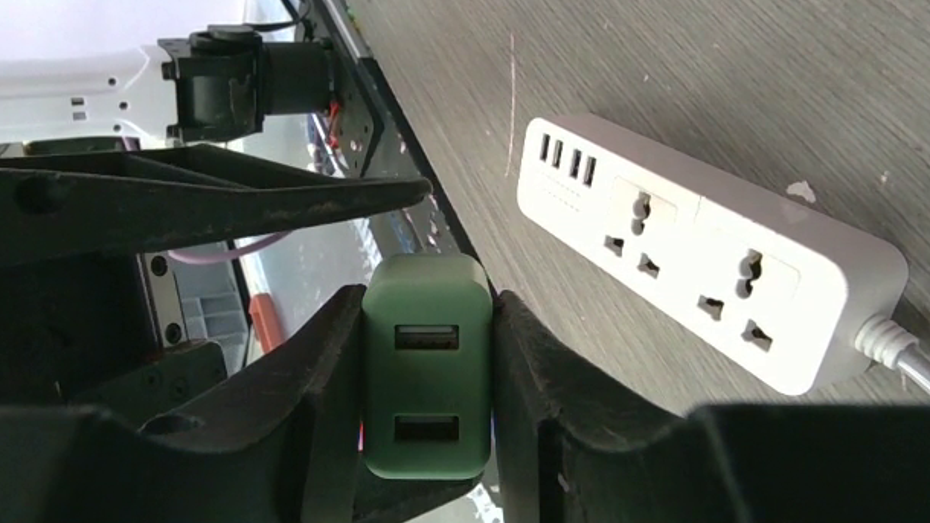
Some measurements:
When passing the white socket strip over to the green plug, does the object travel leftward in the photo? Answer: yes
A helper must lay a rope straight from the camera to one object. Which requires the longest rope, the green plug or the white socket strip? Answer: the white socket strip
In photo terms, if a rope tied to the white socket strip is pulled leftwards, does the white socket strip move away from the centre or toward the centre? Answer: toward the centre
A shout from the camera bounces off each object. Which of the white socket strip or the green plug sends its echo back quicker? Answer: the green plug
If the photo is rotated 90 degrees clockwise, which ends up farther right: the white socket strip or the green plug? Answer: the white socket strip
